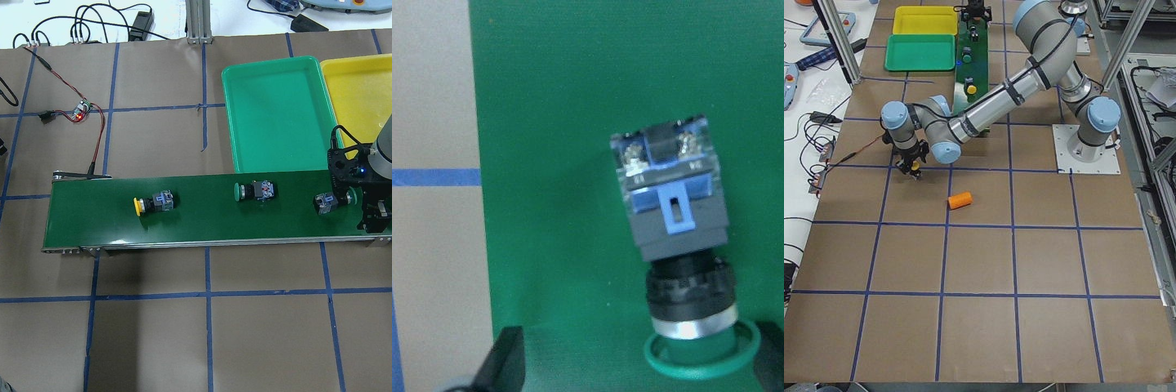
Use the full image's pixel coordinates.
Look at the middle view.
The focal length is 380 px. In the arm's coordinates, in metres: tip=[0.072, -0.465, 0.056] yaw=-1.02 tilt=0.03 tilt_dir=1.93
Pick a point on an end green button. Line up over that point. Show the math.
End green button: at (675, 211)
Spot straight below the gripper: (636, 332)
Error right in the image ≈ 0.013 m
Error up in the image ≈ 0.055 m
Image right, in the arm's axes = (cos(yaw), sin(yaw)) = (cos(-1.02), sin(-1.02)) = (0.523, -0.852)
Image up, in the arm's axes = (-sin(yaw), cos(yaw)) = (0.852, 0.523)
Move = error right × image right + error up × image up = 0.013 × (0.523, -0.852) + 0.055 × (0.852, 0.523) = (0.054, 0.018) m
New position = tip + move = (0.072, -0.465) + (0.054, 0.018) = (0.126, -0.447) m
Distance to move = √(0.054² + 0.018²) = 0.057 m
Lined up to begin with (within 0.02 m)? 0.057 ≥ 0.02, so no
